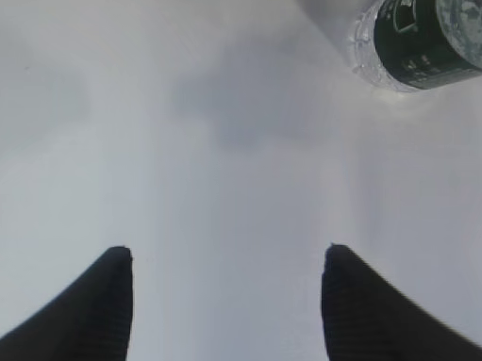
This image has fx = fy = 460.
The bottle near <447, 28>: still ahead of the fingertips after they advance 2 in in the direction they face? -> Yes
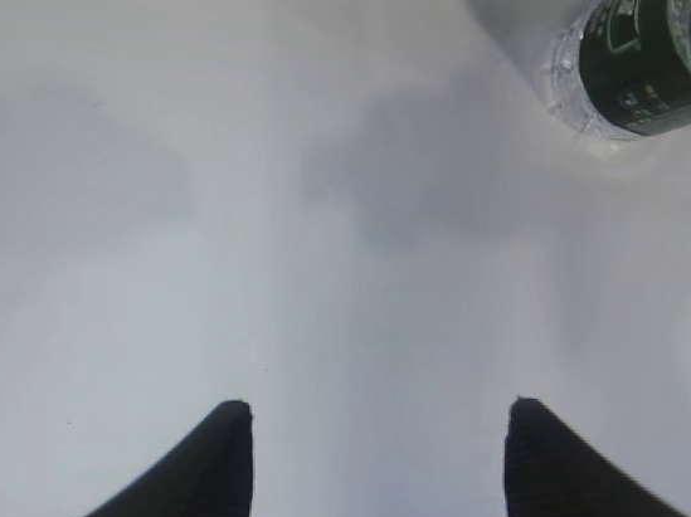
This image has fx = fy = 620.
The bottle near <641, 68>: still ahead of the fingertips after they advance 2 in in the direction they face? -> Yes
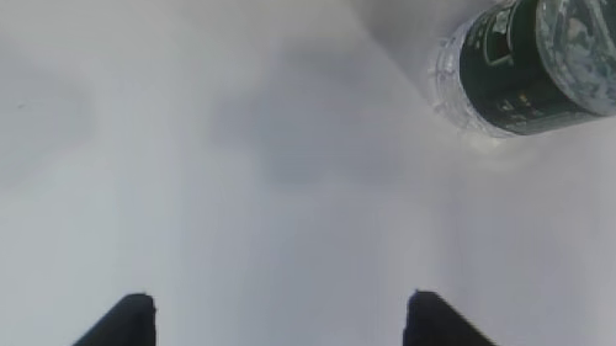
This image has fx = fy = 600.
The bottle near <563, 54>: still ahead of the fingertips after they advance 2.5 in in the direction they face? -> Yes
